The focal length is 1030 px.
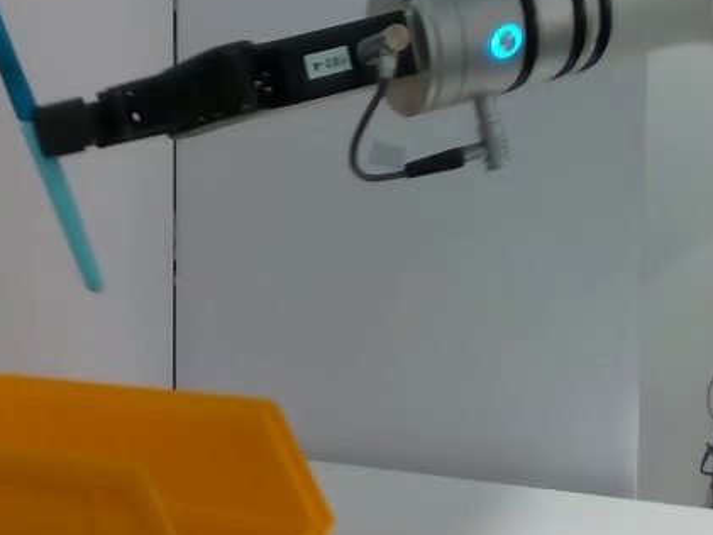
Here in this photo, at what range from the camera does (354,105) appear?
87.6 cm

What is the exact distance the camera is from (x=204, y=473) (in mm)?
548

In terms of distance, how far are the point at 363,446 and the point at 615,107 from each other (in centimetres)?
34.7

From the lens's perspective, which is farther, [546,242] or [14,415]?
[546,242]

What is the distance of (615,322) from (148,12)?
461 millimetres

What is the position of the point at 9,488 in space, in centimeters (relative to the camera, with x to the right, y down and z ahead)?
(-15.0, 9.6, 43.9)

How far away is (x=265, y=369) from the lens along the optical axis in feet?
3.000

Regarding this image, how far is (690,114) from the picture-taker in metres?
2.521

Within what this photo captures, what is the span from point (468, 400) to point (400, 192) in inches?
7.17

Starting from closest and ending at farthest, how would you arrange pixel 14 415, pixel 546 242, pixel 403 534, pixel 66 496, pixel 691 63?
pixel 66 496 → pixel 14 415 → pixel 403 534 → pixel 546 242 → pixel 691 63

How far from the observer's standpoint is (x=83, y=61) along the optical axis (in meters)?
0.775

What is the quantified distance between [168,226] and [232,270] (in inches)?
2.77

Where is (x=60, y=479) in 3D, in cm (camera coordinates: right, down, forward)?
(-12.4, 8.9, 42.8)

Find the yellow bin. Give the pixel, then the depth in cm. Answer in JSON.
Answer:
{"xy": [63, 490], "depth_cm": 42.9}

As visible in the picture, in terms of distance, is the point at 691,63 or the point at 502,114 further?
the point at 691,63

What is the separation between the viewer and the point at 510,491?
0.812 meters

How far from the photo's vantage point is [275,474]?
53.0 cm

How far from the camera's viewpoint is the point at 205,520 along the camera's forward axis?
1.803 ft
